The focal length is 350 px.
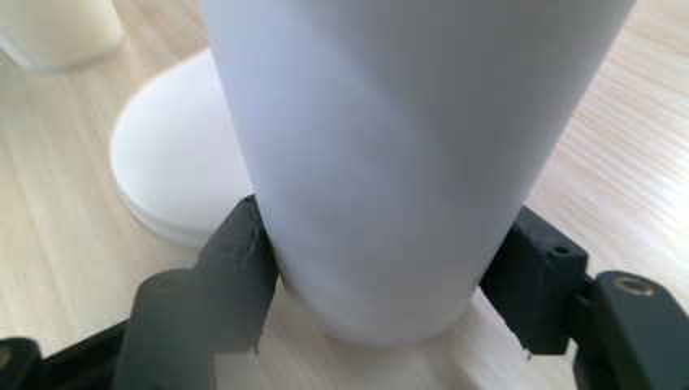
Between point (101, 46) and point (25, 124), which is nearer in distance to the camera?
point (25, 124)

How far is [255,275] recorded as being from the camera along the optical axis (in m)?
0.076

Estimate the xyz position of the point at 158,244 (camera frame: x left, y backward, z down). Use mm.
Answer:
(66, -125, 18)

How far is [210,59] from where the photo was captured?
169 millimetres

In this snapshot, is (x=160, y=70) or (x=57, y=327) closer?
(x=57, y=327)

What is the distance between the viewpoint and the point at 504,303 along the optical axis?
0.081 m

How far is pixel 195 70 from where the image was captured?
0.164m

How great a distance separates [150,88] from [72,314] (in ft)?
0.318

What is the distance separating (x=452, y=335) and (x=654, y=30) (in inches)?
8.75

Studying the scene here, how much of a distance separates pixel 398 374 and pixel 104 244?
10.9 cm

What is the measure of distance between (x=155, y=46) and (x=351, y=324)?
0.614 feet

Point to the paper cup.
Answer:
[390, 147]

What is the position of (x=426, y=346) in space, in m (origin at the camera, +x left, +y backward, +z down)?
(-0.026, -0.110, 0.048)

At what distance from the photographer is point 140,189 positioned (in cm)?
12.8

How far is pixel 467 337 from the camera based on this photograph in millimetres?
112

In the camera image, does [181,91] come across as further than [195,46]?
No

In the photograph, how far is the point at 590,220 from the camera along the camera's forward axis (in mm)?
134

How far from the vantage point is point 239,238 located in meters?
0.075
